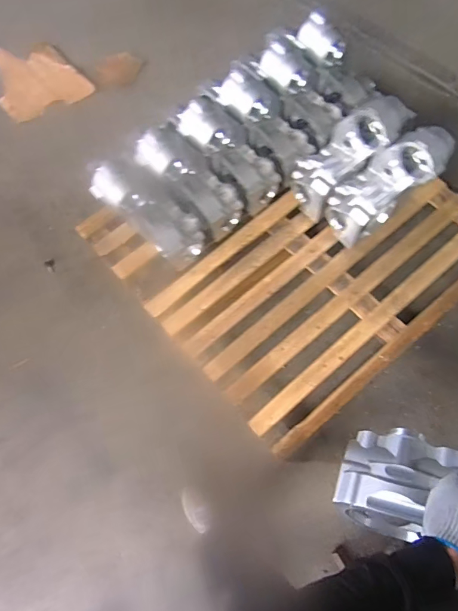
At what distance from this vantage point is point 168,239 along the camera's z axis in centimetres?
136.5

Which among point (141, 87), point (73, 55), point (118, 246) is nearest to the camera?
point (118, 246)

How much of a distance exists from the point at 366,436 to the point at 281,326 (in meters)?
0.65

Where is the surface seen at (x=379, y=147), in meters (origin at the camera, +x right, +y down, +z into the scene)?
(0.448, -0.465, 1.226)

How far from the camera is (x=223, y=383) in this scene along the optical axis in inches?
49.07

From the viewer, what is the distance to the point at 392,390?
1.37 metres

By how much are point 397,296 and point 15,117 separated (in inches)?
68.91

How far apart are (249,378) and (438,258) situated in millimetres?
785

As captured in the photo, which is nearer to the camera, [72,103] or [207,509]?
[207,509]

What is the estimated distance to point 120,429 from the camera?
1.40 meters

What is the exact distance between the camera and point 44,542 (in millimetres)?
1307

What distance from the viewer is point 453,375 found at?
4.331ft

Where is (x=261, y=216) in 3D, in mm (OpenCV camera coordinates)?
(113, -306, 1426)

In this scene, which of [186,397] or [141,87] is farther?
[141,87]

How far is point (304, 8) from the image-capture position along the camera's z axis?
1914 mm

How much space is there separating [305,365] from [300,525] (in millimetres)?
475

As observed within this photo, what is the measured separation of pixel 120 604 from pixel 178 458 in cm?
49.7

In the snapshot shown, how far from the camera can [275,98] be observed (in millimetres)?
1391

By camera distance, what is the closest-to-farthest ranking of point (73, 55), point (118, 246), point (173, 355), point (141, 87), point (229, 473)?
point (229, 473)
point (173, 355)
point (118, 246)
point (141, 87)
point (73, 55)

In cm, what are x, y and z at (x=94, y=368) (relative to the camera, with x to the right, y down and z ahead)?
(-49.3, 23.3, 144.5)

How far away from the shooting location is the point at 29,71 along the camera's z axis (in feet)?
6.16

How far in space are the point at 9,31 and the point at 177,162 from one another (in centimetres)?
142.2

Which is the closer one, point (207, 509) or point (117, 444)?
point (207, 509)
